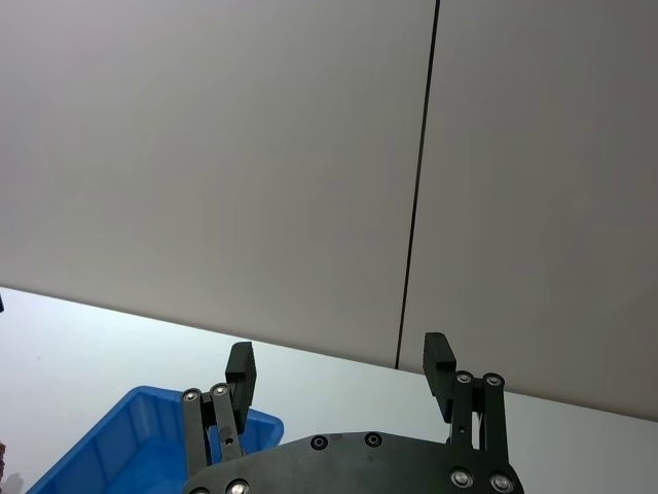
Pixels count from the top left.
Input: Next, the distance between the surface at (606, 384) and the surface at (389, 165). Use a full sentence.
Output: The surface at (389, 165) lies at a distance from the surface at (606, 384) of about 390 millimeters.
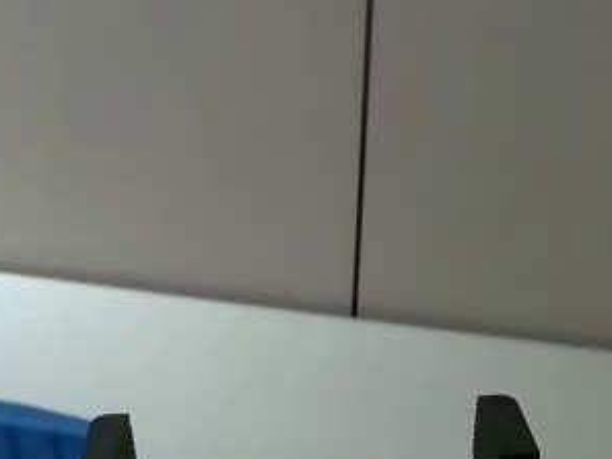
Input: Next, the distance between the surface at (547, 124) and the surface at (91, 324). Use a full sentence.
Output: The surface at (91, 324) lies at a distance from the surface at (547, 124) of about 328 millimeters.
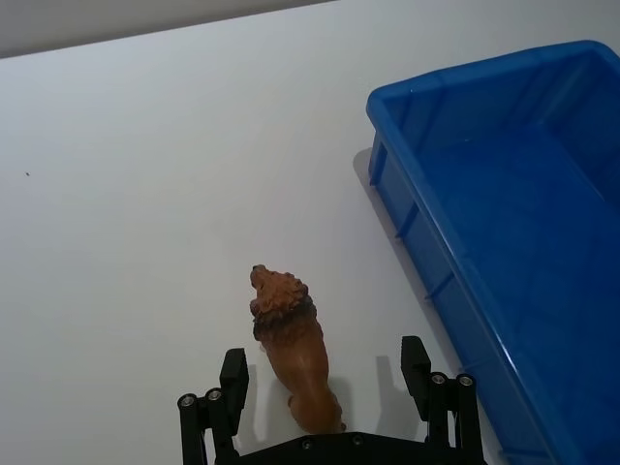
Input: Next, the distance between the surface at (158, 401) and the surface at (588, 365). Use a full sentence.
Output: The surface at (588, 365) lies at a distance from the surface at (158, 401) of about 247 millimeters.
